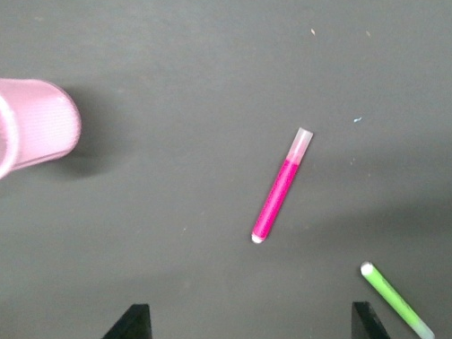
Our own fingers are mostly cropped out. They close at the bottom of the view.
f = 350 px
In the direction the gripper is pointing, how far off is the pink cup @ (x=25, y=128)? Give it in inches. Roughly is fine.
Approximately 5 in.

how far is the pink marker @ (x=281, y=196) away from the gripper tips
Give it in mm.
Approximately 218 mm.

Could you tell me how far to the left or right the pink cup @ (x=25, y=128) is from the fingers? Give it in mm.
Left by 190 mm.

